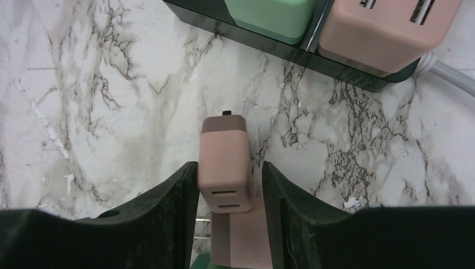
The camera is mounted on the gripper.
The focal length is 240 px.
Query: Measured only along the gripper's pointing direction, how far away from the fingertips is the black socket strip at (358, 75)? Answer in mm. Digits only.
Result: 32
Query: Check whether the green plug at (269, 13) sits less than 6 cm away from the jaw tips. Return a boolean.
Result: false
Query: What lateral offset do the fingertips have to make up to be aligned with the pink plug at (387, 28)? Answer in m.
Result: 0.058 to the right
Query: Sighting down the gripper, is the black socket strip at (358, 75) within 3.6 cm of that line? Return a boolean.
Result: false
